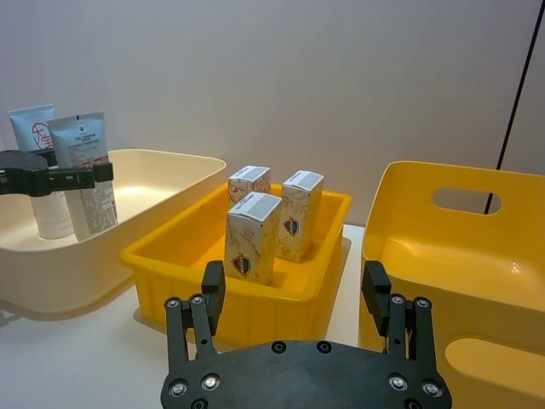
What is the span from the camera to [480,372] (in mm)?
284

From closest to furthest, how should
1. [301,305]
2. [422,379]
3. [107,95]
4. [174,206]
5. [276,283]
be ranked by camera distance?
1. [422,379]
2. [301,305]
3. [276,283]
4. [174,206]
5. [107,95]

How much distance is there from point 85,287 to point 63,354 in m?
0.060

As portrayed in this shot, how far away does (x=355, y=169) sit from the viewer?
0.503 meters

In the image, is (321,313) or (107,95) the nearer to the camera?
(321,313)

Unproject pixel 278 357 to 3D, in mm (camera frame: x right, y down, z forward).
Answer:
(1, 52, 114)

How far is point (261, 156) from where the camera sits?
55.2cm

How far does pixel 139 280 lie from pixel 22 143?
0.257 meters

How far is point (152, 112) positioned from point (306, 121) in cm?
28.7

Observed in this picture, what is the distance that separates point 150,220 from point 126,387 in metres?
0.175

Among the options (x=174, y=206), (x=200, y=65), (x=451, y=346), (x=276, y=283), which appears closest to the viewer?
(x=451, y=346)

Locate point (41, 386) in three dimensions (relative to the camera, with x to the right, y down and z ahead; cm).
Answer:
(-18.0, 14.1, 25.7)

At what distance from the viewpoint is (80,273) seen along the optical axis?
12.26 inches

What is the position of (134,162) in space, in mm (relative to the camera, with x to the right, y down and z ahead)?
(-266, -80, 634)

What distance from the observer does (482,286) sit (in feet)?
1.278

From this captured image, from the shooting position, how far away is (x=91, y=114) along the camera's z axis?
14.79 inches

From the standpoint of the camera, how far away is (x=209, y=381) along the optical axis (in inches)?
4.34

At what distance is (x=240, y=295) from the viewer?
0.823 feet

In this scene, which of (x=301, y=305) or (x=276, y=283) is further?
(x=276, y=283)

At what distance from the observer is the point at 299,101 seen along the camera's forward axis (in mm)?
496

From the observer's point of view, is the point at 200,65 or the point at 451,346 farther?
the point at 200,65

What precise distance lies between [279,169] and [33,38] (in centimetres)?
54.5

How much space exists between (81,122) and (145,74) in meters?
0.247
